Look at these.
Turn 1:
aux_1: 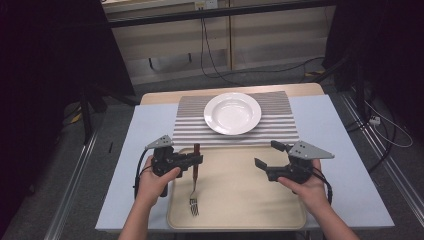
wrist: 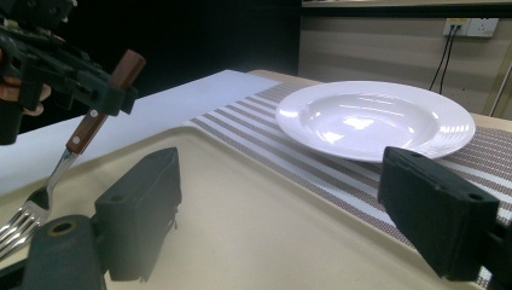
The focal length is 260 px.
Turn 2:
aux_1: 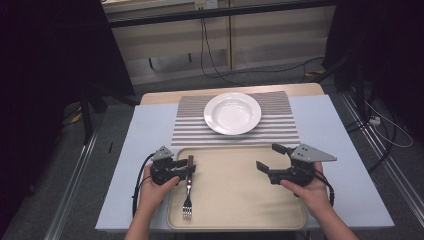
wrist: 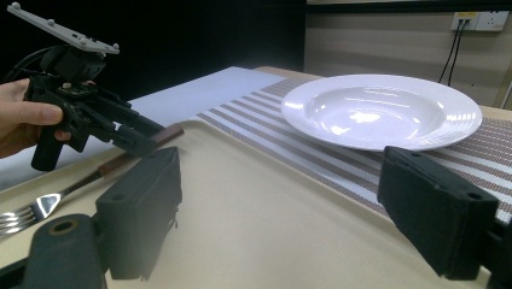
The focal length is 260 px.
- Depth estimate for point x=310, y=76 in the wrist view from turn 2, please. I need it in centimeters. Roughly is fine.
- 58 centimeters
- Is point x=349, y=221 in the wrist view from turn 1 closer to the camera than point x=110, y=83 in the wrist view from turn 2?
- yes
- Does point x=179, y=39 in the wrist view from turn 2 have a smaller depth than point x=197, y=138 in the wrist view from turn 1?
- no
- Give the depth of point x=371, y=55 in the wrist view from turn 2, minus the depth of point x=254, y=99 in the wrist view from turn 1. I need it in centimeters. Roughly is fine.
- 95 centimeters
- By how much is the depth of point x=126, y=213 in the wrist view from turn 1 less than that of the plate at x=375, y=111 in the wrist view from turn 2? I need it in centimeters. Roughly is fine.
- 29 centimeters
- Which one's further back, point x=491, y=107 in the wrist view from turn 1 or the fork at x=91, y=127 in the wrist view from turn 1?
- point x=491, y=107 in the wrist view from turn 1
